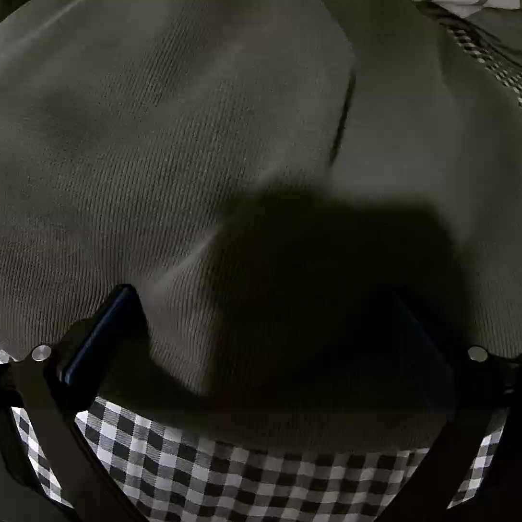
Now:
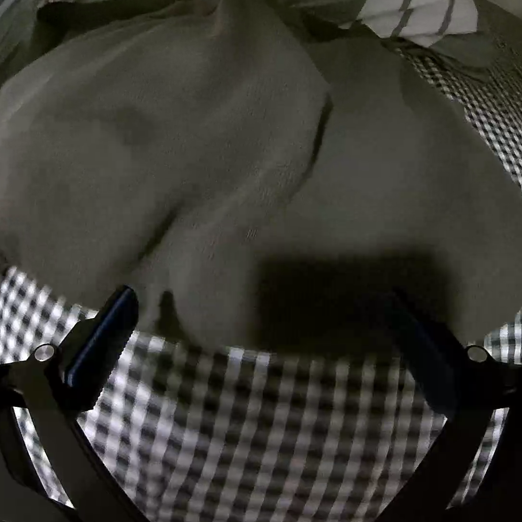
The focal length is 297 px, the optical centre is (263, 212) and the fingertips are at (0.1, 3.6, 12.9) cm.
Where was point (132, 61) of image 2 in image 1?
[86, 19]
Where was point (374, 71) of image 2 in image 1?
[407, 35]
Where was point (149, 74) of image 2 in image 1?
[105, 34]
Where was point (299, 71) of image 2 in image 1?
[313, 28]
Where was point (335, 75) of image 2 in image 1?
[357, 35]
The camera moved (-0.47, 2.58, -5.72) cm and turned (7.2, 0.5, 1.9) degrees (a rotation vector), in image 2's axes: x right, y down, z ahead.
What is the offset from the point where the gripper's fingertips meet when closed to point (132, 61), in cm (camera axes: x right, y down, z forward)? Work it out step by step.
In image 1: (86, 19)
Lens distortion: too large to triangulate
Depth by eye ~ 17.1 cm
Right of the camera ~ -9.0 cm
Down from the camera ~ -10.4 cm
From the fingertips = (right, down, depth) - fingertips = (-9.0, -10.4, 17.1) - (0.1, 3.6, 12.9) = (-9.1, -14.0, 4.2) cm
Is that point where the fingertips would close? no
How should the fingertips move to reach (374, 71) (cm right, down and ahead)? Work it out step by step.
In image 1: (407, 35)
Lens distortion: too large to triangulate
Depth by eye ~ 22.2 cm
Right of the camera ~ 9.6 cm
Down from the camera ~ -12.1 cm
From the fingertips = (right, down, depth) - fingertips = (9.6, -12.1, 22.2) - (0.1, 3.6, 12.9) = (9.5, -15.7, 9.3) cm
Is that point where the fingertips would close? no
